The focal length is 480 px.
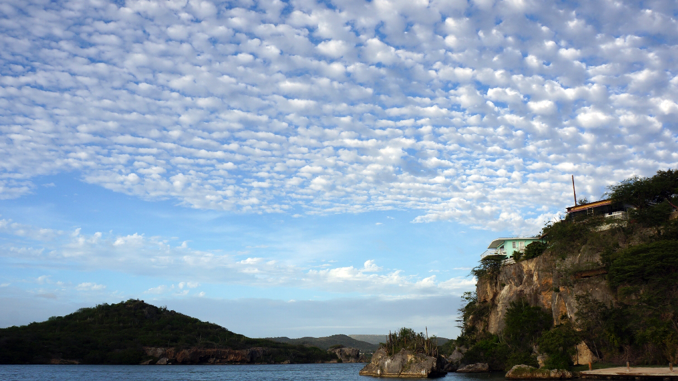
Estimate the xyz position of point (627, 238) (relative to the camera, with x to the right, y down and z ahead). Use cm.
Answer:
(3420, 571, 5515)

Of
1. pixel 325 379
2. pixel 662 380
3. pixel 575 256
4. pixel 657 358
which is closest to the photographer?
pixel 662 380

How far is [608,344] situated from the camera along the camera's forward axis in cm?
5208

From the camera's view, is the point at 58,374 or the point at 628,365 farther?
the point at 58,374

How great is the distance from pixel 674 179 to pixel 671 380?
111 feet

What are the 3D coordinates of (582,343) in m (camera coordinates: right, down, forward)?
(28.17, 17.71, 53.68)

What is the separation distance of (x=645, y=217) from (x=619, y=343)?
50.1ft

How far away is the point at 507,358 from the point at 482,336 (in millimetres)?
11143

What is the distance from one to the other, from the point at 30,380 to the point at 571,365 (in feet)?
215

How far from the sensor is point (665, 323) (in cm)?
4475

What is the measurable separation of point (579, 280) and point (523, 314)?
1150 cm

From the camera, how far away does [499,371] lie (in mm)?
68108

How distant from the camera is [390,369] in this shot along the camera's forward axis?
68.3 meters

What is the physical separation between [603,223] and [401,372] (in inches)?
1314

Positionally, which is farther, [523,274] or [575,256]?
[523,274]

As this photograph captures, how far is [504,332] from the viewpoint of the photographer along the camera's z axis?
68049mm

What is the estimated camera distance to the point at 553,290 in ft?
204

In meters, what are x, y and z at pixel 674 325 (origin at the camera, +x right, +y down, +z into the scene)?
(32.68, 13.18, 44.85)

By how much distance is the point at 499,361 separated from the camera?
68.7 metres

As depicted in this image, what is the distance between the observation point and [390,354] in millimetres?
70376

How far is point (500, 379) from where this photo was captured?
51988mm

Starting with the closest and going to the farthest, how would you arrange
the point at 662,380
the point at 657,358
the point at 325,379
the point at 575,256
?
the point at 662,380
the point at 657,358
the point at 575,256
the point at 325,379

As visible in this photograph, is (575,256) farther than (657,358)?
Yes
